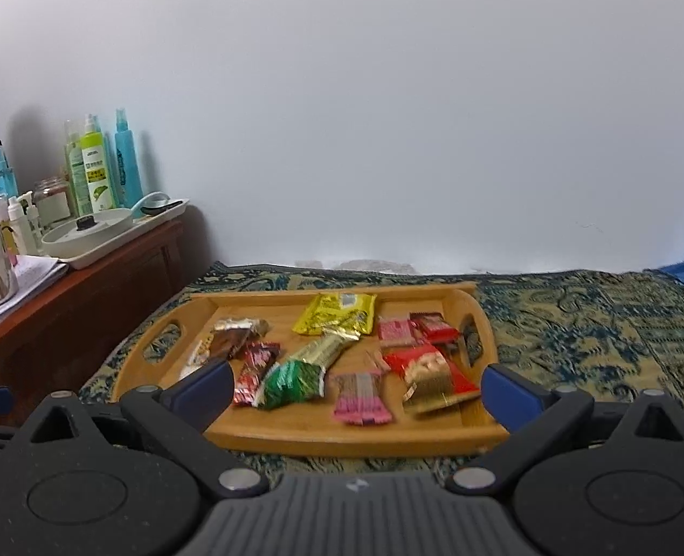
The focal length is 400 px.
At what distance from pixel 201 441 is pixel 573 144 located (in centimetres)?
64.5

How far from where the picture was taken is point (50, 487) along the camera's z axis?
0.149 ft

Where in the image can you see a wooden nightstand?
(83, 295)

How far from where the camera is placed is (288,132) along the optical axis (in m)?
0.630

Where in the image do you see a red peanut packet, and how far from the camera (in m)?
[431, 373], 0.299 m

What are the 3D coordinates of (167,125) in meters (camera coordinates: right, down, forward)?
(-0.333, -0.285, 0.672)

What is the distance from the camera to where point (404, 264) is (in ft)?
2.211

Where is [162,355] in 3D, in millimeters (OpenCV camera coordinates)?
(-200, 86, 411)

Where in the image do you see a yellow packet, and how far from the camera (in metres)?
[338,314], 0.447 metres

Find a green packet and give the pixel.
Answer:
(291, 383)

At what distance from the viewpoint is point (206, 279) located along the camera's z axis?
0.672 meters

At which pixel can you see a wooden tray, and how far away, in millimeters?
[347,438], 272 millimeters

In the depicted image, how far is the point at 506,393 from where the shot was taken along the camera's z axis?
10.5 cm

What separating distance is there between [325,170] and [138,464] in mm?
622

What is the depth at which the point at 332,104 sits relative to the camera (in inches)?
23.43

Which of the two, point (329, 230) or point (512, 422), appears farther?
point (329, 230)

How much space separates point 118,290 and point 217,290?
158mm

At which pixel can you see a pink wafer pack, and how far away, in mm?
(361, 398), 304 mm

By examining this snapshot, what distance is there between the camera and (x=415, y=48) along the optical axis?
52.9cm

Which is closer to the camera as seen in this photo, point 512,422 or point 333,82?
point 512,422

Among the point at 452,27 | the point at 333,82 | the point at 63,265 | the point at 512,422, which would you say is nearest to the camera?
the point at 512,422

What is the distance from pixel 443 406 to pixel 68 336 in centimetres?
45.4

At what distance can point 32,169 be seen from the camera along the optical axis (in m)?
0.801
